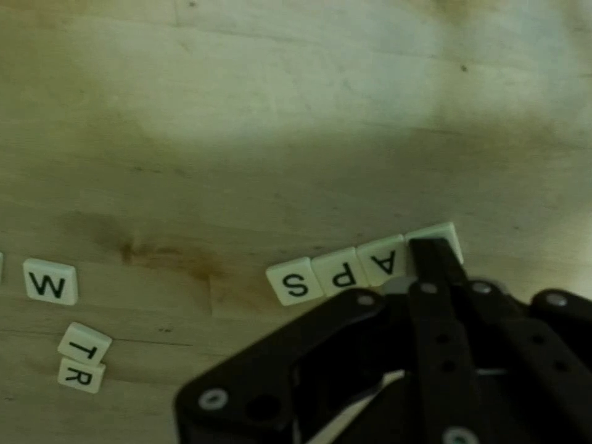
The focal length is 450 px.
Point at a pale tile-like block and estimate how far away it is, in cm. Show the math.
Location: (49, 276)
Edge pixels: (24, 277), (77, 287)
Span in the image = √((77 - 24)² + (287 - 277)²) = 54 px
Physical span ≈ 2.1 cm
Depth = focal length × physical span / span in the image = 450 × 2.1 / 54 = 17.5 cm
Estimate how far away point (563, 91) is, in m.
0.143
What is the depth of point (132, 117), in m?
0.151
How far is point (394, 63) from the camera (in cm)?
14.0
